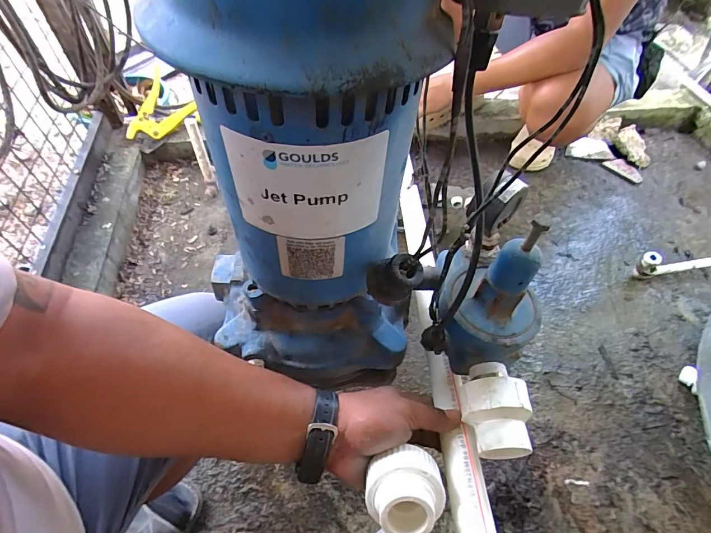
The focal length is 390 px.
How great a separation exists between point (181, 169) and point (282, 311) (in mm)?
908

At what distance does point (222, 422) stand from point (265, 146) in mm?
210

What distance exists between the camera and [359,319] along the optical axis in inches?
14.88

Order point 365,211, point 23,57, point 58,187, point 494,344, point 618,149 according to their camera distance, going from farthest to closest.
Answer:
point 618,149 → point 58,187 → point 23,57 → point 494,344 → point 365,211

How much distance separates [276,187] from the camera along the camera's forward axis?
0.233 meters

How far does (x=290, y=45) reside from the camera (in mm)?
160

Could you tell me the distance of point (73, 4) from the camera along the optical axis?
0.868 m

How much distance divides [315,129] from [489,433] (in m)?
0.277

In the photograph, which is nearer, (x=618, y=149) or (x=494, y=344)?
(x=494, y=344)

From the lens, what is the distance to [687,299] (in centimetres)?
88.3

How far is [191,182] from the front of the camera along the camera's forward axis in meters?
1.077

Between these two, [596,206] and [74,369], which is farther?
[596,206]

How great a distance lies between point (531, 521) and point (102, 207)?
108.1 cm

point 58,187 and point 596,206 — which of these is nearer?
point 58,187

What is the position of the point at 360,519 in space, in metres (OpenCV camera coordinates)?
(0.009, 0.410, 0.639)

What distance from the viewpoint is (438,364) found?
15.49 inches

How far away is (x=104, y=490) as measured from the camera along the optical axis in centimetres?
38.2

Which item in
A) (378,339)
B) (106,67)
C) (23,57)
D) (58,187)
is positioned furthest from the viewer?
(106,67)

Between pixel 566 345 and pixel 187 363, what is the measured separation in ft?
2.529

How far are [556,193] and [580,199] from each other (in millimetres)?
64

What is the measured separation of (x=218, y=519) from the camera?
0.633 meters

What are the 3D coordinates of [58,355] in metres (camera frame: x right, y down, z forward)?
(-0.197, 0.059, 0.261)

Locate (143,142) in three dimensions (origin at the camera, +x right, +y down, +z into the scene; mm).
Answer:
(-573, -335, 1064)
